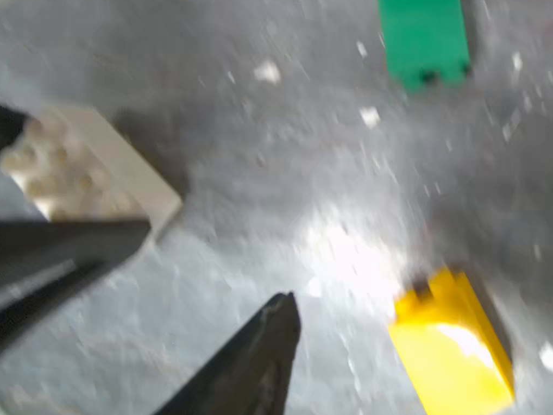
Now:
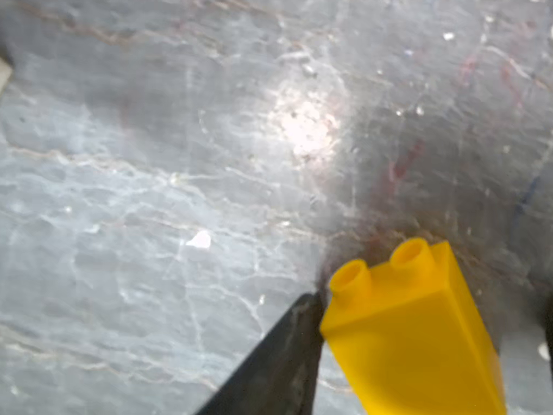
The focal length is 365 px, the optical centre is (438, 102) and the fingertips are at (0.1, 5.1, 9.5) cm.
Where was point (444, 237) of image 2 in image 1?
[461, 268]
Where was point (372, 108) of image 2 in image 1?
[412, 191]
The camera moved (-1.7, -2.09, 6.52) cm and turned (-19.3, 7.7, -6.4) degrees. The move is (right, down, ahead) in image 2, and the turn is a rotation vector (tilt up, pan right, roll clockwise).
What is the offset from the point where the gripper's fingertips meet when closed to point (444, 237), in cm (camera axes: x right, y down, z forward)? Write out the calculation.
In image 1: (461, 268)
Lens distortion: small
Corrected for the turn = (461, 268) rotated by (19.3, -7.7, 6.4) degrees = (401, 134)
Parallax in y = 134 - 237 = -103 px
Pixels from centre = 134 - 102 = 32 px
Depth = (focal length * move down - pixels from centre * move ahead) / parallax = (365 * (-2.09) - 32 * 6.52) / (-103) = (-762.85 - 208.64) / (-103) = -971.49 / (-103) = 9.4 cm
Right of the camera: about 0.1 cm
Down from the camera: about 3.3 cm
From the fingertips = (right, down, depth) - fingertips = (0.1, 3.3, 9.4) - (0.1, 5.1, 9.5) = (0.0, -1.8, -0.1) cm
Is that point where the fingertips would close? maybe
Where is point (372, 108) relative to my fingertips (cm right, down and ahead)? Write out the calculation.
In image 1: (412, 191)
Lens distortion: small, but non-square pixels can throw off triangulation
Depth: about 8.5 cm
Right of the camera = (x - centre x) * depth / focal length = (372 - 438) * 8.5 / 365 = -1.5 cm
Down from the camera = (y - centre y) * depth / focal length = (108 - 102) * 8.5 / 365 = 0.1 cm
From the fingertips = (right, down, depth) - fingertips = (-1.5, 0.1, 8.5) - (0.1, 5.1, 9.5) = (-1.6, -5.0, -1.0) cm
Is that point where the fingertips would close? no
